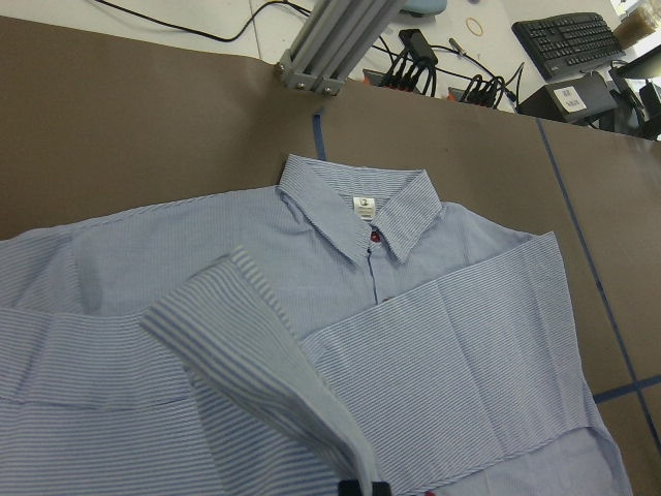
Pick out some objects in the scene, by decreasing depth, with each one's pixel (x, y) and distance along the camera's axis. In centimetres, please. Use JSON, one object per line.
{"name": "black keyboard", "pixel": [562, 44], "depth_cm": 106.7}
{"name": "black box", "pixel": [590, 94], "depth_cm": 93.5}
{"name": "black power adapter", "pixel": [420, 51], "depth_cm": 70.2}

